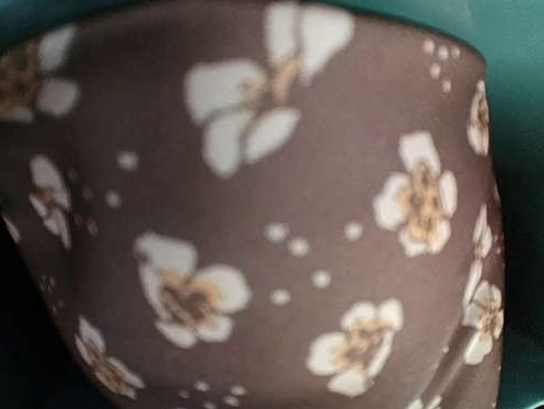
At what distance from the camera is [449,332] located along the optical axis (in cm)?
3.7

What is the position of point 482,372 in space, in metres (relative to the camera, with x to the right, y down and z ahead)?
(0.031, 0.025, 0.045)

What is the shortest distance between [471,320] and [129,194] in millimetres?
45

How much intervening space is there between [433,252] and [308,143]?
0.056ft

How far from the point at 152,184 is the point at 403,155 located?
0.069 ft

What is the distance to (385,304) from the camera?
3.2cm

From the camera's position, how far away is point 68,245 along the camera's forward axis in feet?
0.114

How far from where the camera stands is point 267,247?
1.11 inches

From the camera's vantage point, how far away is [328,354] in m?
0.031

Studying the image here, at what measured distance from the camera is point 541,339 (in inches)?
2.22

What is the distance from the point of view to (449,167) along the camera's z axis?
33mm

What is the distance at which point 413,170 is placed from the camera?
0.101 ft

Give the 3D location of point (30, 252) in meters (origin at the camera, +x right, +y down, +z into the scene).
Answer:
(-0.030, 0.006, 0.039)

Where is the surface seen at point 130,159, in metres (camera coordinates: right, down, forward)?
(-0.011, -0.004, 0.028)

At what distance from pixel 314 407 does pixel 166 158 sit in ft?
0.090

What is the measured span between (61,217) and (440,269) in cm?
3.9

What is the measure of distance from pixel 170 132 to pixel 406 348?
1.19 inches

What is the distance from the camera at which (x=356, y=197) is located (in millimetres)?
29
